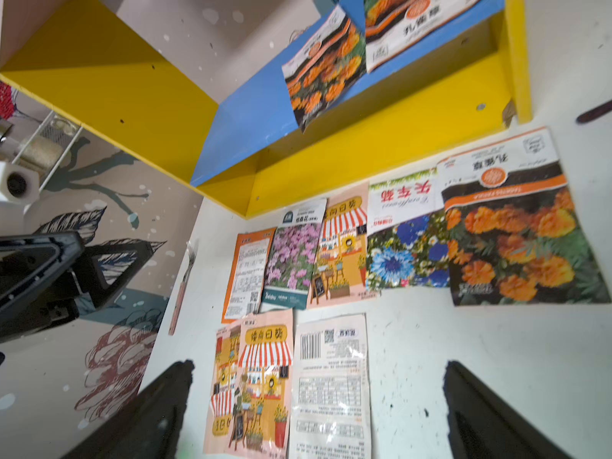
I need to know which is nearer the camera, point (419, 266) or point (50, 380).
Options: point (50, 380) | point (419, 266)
point (419, 266)
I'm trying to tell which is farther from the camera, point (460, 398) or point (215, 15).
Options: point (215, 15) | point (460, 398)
point (215, 15)
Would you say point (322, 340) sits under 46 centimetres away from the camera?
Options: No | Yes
Yes
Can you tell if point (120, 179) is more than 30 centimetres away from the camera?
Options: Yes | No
Yes
